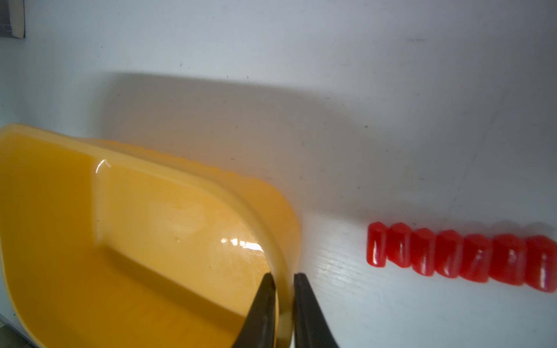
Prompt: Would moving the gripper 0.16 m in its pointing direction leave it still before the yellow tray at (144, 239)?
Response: No.

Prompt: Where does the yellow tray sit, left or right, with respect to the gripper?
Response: left

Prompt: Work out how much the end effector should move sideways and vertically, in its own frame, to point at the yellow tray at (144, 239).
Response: Left 0.131 m, down 0.049 m.

